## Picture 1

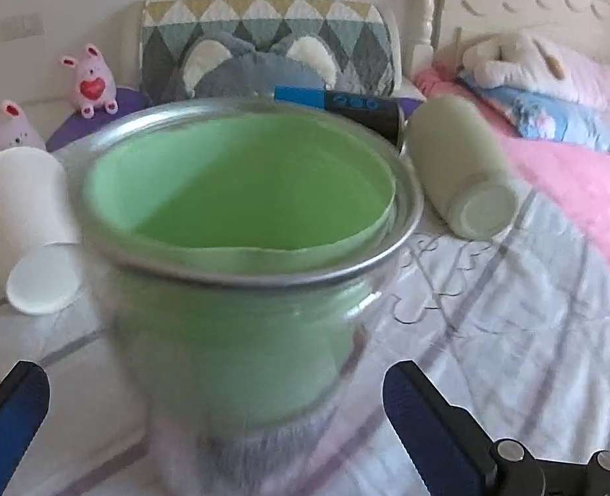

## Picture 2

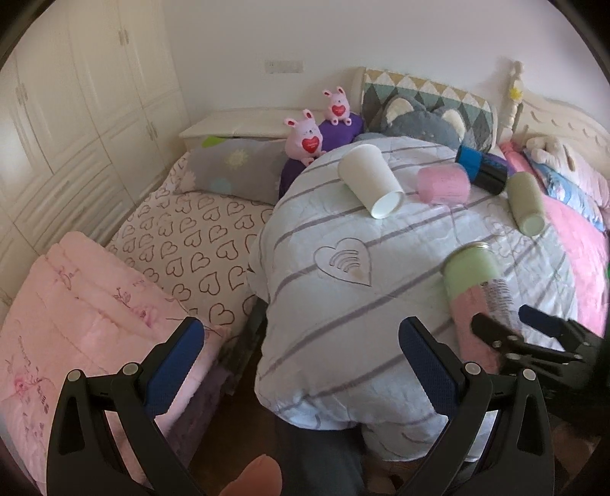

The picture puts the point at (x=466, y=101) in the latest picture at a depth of 72.5 centimeters.
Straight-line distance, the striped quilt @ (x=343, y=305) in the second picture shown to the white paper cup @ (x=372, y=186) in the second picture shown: 15.1 centimeters.
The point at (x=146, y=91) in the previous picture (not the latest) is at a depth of 94.1 centimeters.
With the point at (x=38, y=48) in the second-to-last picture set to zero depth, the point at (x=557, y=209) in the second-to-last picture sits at -66.2 centimeters.
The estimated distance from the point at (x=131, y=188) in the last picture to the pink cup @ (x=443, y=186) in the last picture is 186.8 centimeters.
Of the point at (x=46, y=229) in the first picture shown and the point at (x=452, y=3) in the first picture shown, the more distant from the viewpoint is the point at (x=452, y=3) in the first picture shown.
